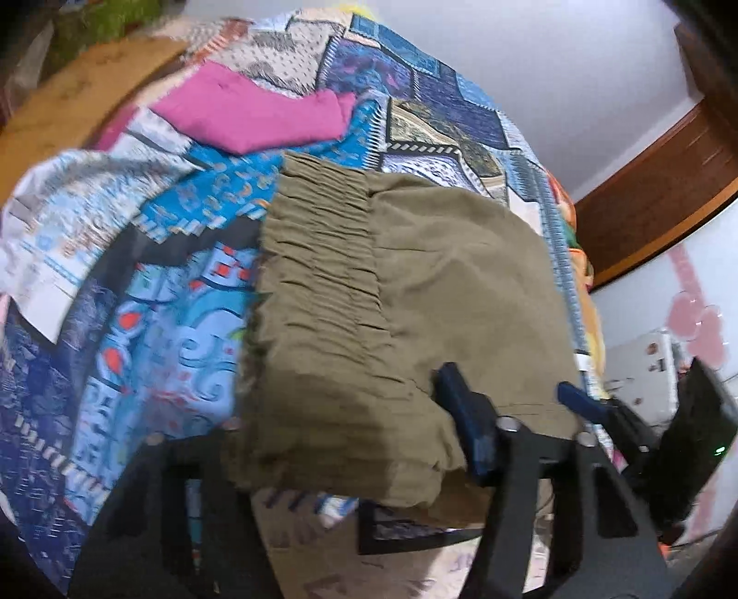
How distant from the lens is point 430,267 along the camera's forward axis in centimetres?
15.0

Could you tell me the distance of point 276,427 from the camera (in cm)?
7.8

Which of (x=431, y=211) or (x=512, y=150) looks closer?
(x=431, y=211)

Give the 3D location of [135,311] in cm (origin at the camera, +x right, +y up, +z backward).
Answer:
(-17.0, -1.0, -15.3)

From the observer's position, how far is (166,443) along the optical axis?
0.063m

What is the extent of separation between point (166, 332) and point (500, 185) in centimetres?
47.0

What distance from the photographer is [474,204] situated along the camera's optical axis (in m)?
0.212

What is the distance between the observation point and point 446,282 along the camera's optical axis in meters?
0.149

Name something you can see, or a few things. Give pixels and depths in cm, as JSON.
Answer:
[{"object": "pink garment", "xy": [258, 115], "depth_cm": 27.7}]

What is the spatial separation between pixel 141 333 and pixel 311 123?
27.5 centimetres

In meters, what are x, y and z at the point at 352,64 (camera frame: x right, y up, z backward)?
(-0.035, 0.458, -0.417)

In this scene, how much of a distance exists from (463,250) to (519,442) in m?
0.127

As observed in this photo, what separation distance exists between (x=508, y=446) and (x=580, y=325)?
431 mm

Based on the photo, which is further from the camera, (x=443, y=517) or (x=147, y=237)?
(x=147, y=237)

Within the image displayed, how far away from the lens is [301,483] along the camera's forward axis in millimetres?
75

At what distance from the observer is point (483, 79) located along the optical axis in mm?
1132

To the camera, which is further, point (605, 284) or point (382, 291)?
point (605, 284)

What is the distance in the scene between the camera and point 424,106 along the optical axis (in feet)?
1.104
